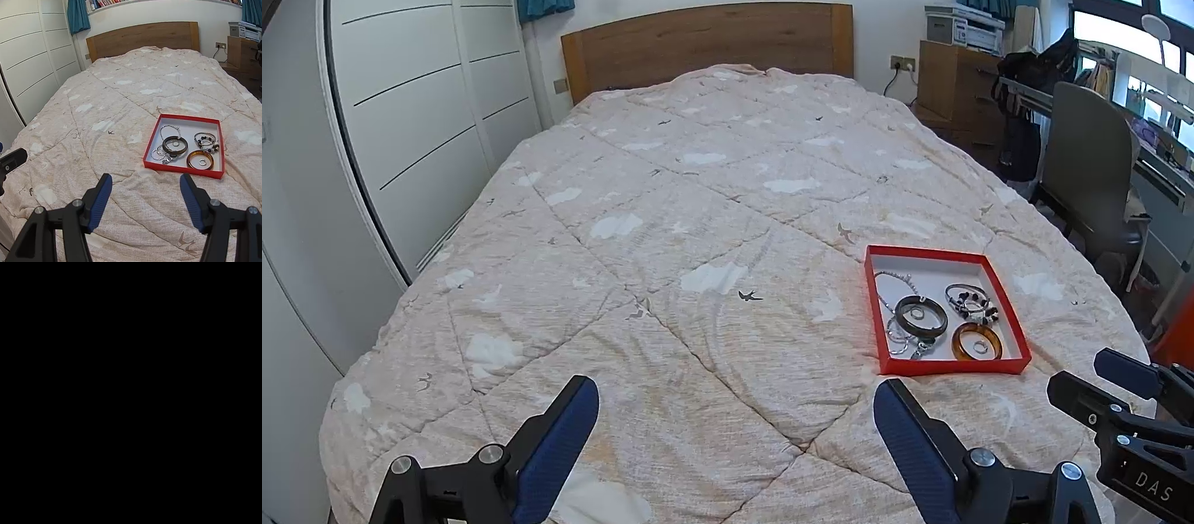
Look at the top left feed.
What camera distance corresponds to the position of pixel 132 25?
1491 mm

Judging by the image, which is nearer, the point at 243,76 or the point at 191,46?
the point at 243,76

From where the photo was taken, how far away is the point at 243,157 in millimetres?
284

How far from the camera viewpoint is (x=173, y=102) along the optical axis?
57.8cm

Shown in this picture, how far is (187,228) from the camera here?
202 mm

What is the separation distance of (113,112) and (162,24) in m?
1.578

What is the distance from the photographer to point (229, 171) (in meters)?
0.275

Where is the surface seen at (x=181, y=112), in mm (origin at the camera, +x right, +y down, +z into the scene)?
(192, -71, 505)

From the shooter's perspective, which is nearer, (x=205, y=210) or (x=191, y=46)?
(x=205, y=210)

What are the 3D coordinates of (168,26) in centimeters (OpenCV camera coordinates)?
(43.3, -137.0, 137.3)

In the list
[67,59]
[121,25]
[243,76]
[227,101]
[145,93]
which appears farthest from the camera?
[67,59]

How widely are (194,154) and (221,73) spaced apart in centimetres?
77.8

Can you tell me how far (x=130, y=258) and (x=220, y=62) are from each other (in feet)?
7.152

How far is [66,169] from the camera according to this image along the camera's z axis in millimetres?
415

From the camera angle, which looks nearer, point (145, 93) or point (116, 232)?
point (116, 232)

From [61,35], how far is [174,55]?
1.566m

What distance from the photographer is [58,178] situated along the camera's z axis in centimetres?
39.1

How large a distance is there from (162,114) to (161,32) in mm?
1597

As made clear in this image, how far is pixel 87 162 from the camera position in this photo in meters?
0.420

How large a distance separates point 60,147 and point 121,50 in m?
1.689

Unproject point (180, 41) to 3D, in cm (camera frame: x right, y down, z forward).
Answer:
(60.2, -118.6, 147.1)

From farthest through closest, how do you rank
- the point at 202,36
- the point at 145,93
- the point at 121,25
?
1. the point at 121,25
2. the point at 202,36
3. the point at 145,93

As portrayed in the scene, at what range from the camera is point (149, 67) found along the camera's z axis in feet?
3.610
